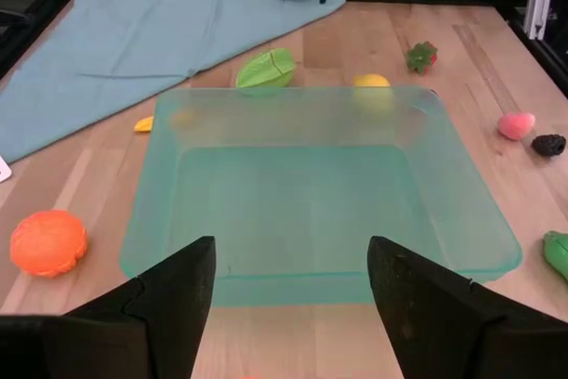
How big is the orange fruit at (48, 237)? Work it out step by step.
Actual size ≈ 4.9 cm
Edge pixels: (48, 211), (48, 276)
Apparent size = 276 - 211 = 65 px
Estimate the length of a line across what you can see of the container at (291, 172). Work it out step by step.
Actual size ≈ 25.0 cm
Edge pixels: (136, 198), (490, 194)
Apparent size = sqrt((490 - 136)^2 + (198 - 194)^2) = 354 px
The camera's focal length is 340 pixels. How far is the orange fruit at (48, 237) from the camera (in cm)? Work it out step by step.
Distance = focal length * actual size / apparent size = 340 * 4.9 / 65 = 25.6 cm
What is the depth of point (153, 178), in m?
0.264
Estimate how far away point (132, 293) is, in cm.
6.7
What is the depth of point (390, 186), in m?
0.328
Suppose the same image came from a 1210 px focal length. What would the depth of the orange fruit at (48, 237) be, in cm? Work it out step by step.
Distance = focal length * actual size / apparent size = 1210 * 4.9 / 65 = 91.2 cm
